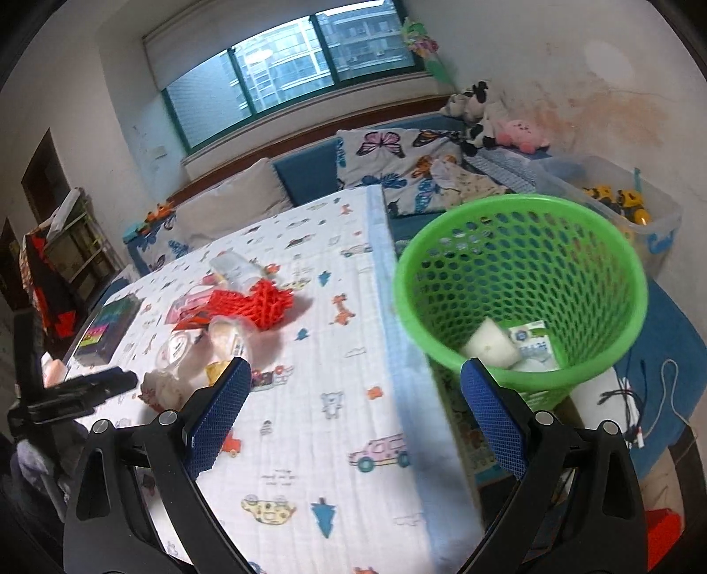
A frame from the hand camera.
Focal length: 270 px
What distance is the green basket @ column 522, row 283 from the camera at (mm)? 367
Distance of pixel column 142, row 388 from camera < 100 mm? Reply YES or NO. NO
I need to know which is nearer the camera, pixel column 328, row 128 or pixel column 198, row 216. pixel column 198, row 216
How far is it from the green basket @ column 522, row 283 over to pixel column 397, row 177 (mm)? 885
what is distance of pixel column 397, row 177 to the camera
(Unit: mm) 1115
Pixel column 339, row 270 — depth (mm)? 370
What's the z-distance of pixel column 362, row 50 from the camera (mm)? 1479
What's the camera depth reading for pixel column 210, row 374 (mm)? 256
